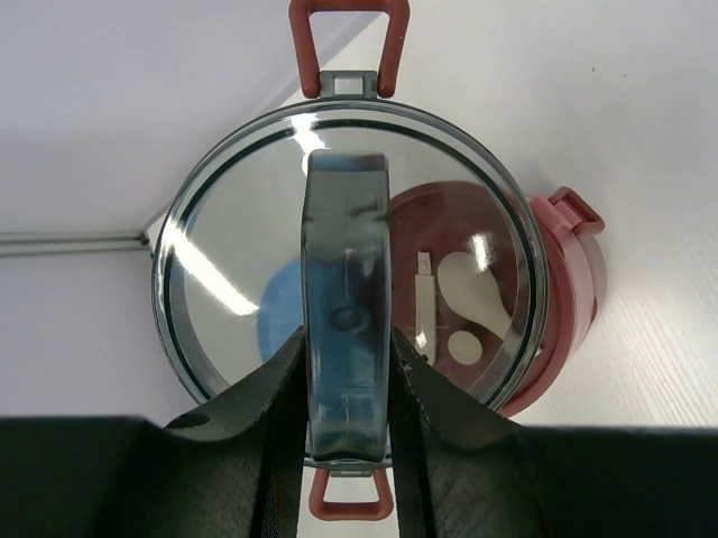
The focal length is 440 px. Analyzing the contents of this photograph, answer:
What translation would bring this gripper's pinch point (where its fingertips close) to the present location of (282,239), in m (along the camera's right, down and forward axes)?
(-0.026, -0.033, 0.019)

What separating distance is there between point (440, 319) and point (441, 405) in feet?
0.61

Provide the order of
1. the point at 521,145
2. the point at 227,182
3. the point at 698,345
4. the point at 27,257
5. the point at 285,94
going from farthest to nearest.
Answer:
the point at 27,257 → the point at 285,94 → the point at 521,145 → the point at 698,345 → the point at 227,182

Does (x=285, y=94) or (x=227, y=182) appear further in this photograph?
(x=285, y=94)

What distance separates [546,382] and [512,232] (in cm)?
10.4

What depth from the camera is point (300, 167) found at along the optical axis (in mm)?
157

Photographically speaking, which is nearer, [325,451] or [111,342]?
[325,451]

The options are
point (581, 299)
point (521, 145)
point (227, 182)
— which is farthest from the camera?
point (521, 145)

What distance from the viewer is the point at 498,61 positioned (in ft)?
1.28

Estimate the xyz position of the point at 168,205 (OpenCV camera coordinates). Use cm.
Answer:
(-31.8, -11.2, 73.1)

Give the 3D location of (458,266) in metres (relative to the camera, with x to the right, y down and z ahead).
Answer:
(0.057, -0.004, 0.252)

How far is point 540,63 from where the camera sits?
37.0cm

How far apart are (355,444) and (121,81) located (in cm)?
47.0

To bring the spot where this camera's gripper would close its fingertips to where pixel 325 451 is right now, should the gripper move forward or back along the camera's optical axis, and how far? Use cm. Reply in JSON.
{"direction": "back", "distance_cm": 3.0}

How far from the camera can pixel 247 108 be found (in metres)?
0.56

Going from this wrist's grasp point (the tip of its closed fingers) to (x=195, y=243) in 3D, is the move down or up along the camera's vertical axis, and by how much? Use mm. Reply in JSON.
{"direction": "up", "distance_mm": 31}

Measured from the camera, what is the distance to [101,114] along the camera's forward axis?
477 mm

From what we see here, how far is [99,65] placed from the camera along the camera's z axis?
0.41m

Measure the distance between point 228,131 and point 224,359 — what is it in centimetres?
49.1

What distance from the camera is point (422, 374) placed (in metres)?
0.10

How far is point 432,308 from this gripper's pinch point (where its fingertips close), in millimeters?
129

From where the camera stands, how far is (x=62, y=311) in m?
0.68

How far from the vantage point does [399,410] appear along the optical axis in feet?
0.31

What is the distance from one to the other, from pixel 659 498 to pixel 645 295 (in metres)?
0.37

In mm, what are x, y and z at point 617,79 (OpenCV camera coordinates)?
(202, -151, 338)

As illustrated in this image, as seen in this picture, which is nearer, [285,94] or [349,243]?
[349,243]

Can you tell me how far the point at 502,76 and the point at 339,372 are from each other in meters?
0.37
